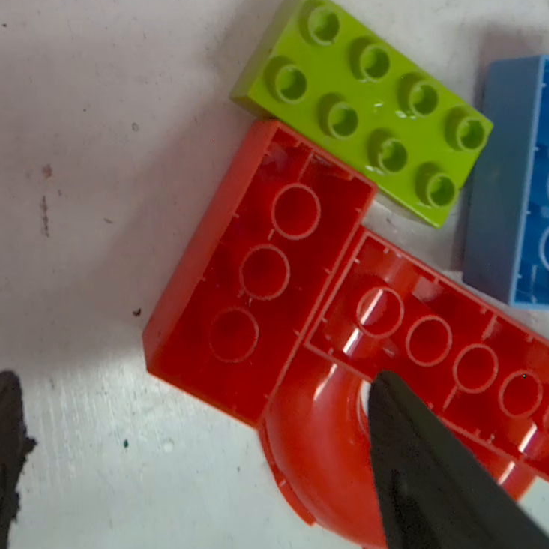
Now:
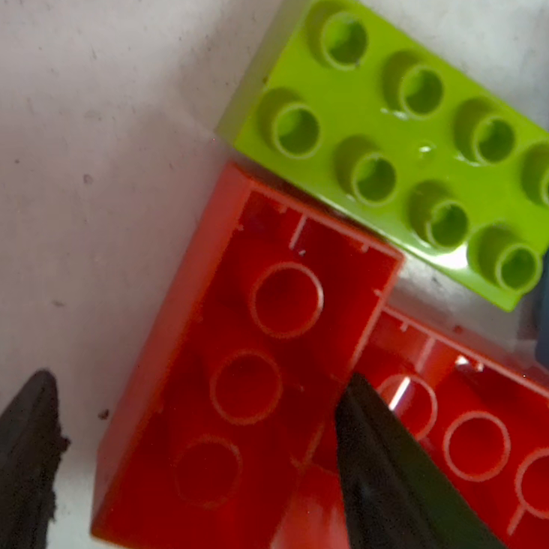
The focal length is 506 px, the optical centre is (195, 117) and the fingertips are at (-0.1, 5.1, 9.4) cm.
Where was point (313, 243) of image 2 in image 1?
[315, 171]
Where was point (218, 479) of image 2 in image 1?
[238, 341]
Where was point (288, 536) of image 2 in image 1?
[286, 409]
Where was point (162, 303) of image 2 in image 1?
[203, 213]
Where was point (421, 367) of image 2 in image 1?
[390, 279]
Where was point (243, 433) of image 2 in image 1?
[260, 307]
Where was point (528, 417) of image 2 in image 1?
[463, 319]
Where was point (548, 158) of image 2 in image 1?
[461, 116]
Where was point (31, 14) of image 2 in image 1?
[101, 3]
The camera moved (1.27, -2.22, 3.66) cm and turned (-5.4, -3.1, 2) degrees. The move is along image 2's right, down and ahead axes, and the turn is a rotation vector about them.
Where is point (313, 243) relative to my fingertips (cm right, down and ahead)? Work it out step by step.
In image 1: (315, 171)
Lens distortion: small
Without the rotation = (315, 171) rotated by (5.4, 3.1, -2) degrees = (345, 119)
Parallax in y = 119 − 243 = -124 px
Pixels from centre = 119 − 117 = 2 px
Depth = (focal length × move down − pixels from centre × move ahead) / parallax = (506 × (-2.22) − 2 × 3.66) / (-124) = (-1123.32 − 7.32) / (-124) = -1130.64 / (-124) = 9.1 cm
Right of the camera ≈ 2.1 cm
Down from the camera ≈ 2.1 cm
Offset = (right, down, depth) − fingertips = (2.1, 2.1, 9.1) − (-0.1, 5.1, 9.4) = (2.2, -3.0, -0.3) cm
Would closing now pinch that exact spot? no
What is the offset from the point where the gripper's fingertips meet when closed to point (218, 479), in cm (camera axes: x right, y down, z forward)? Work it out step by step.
In image 1: (238, 341)
Lens distortion: small
Without the rotation = (238, 341) rotated by (5.4, 3.1, -2) degrees = (270, 285)
Parallax in y = 285 − 479 = -194 px
Pixels from centre = 285 − 117 = 168 px
Depth = (focal length × move down − pixels from centre × move ahead) / parallax = (506 × (-2.22) − 168 × 3.66) / (-194) = (-1123.32 − 614.88) / (-194) = -1738.2 / (-194) = 9.0 cm
Right of the camera ≈ 0.4 cm
Down from the camera ≈ 6.0 cm
Offset = (right, down, depth) − fingertips = (0.4, 6.0, 9.0) − (-0.1, 5.1, 9.4) = (0.5, 0.9, -0.4) cm
Would closing now pinch that exact spot? yes
